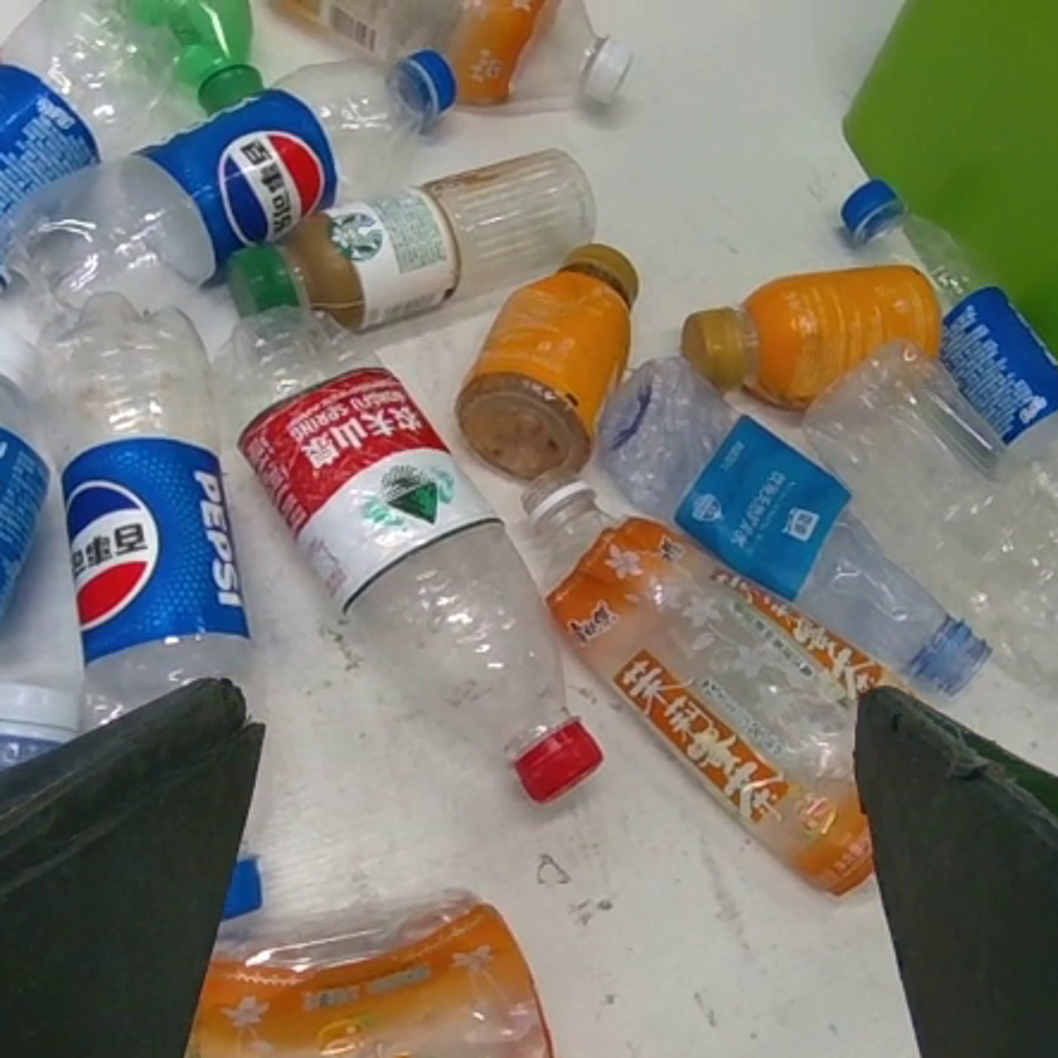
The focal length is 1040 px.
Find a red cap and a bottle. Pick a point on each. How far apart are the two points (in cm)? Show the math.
Red cap: at (562, 758), depth ≈ 38.0 cm
Bottle: at (407, 550), depth ≈ 38.4 cm
Difference across the image ≈ 9.6 cm
Depth difference = 38.4 − 38.0 = 0.4 cm
Total distance = √(difference across the image² + depth difference²) = √(9.6² + 0.4²) = 9.6 cm
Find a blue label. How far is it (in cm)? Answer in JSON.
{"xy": [1, 142], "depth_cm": 41.4}
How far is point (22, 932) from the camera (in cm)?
8.9
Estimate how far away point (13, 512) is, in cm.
36.1
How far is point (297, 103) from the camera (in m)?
0.456
